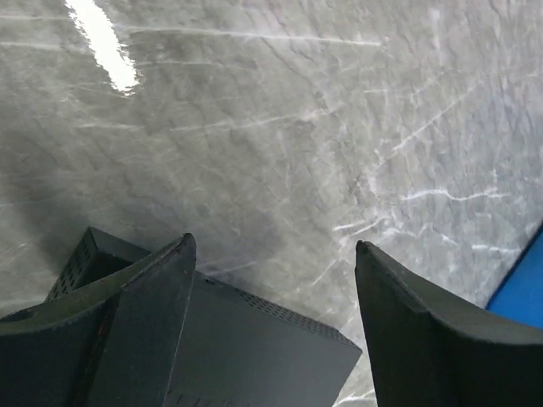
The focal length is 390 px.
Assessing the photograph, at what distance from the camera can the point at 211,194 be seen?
174mm

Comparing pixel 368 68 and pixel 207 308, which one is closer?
pixel 207 308

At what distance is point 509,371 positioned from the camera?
0.048 metres

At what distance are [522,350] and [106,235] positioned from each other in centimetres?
14.4

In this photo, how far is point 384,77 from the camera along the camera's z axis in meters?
0.206

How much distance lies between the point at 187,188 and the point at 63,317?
96 millimetres

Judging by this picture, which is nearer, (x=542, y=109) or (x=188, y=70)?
(x=188, y=70)

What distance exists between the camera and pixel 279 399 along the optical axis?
0.641ft

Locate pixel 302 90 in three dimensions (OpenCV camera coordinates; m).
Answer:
(0.015, -0.053, 0.183)

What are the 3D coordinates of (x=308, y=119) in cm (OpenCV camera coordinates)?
(1.8, -4.1, 18.9)

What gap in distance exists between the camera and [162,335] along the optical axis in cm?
11.8

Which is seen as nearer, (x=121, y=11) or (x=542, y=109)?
(x=121, y=11)

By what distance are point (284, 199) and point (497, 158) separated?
190 mm

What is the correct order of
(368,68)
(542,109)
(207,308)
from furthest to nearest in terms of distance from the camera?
(542,109) → (368,68) → (207,308)

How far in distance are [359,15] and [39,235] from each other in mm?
171

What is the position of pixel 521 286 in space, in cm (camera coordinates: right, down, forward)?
(21.7, 7.2, 32.5)

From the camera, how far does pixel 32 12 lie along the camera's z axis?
0.412 feet

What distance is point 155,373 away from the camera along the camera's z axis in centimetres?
11.3

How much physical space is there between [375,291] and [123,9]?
0.422 ft

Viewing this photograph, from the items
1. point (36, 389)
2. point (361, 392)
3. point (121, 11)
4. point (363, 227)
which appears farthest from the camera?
point (361, 392)

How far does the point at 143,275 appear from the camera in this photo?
0.105m

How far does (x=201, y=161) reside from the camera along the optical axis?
167mm

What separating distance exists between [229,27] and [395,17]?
9.5 centimetres
